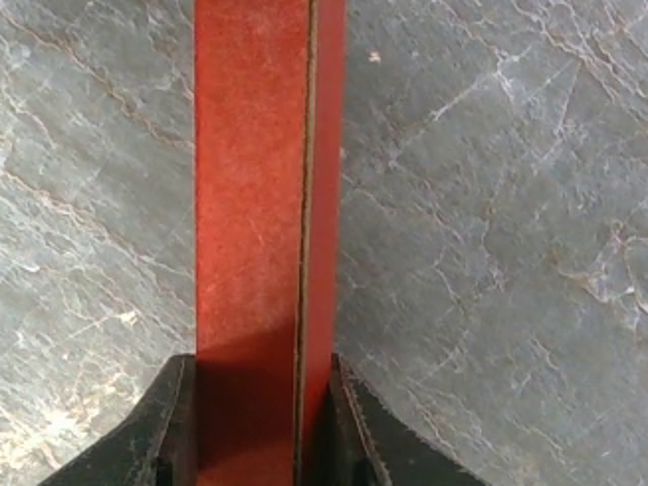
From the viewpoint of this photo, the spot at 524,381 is 9.0 in away.
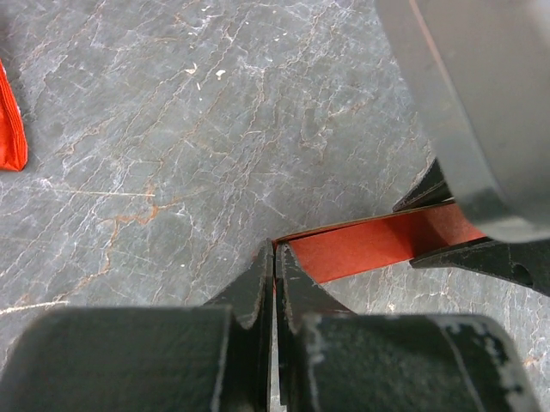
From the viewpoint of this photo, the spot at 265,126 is 10.8 in away.
